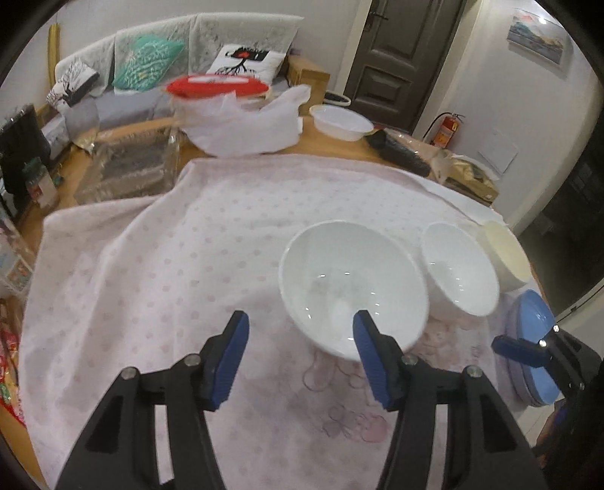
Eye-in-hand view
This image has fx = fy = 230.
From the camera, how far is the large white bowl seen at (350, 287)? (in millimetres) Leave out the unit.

217

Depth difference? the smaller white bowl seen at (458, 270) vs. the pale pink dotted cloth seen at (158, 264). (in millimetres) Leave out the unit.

43

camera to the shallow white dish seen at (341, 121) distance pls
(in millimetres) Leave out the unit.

467

